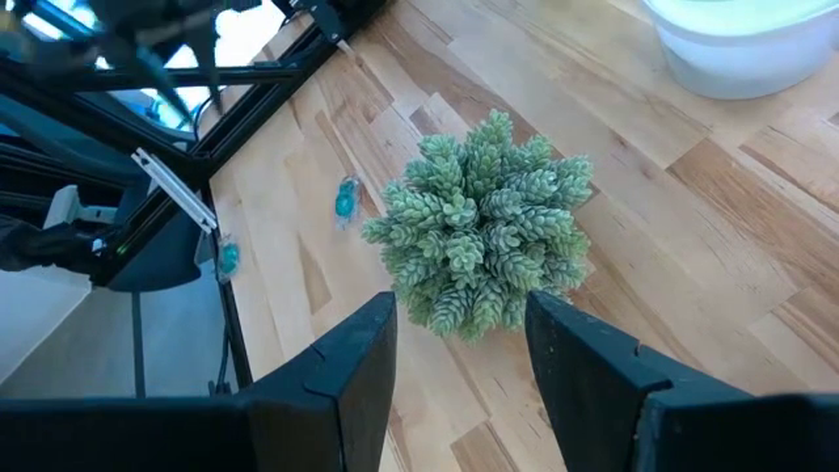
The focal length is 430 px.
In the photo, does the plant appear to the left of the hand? no
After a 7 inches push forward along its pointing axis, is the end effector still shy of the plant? no
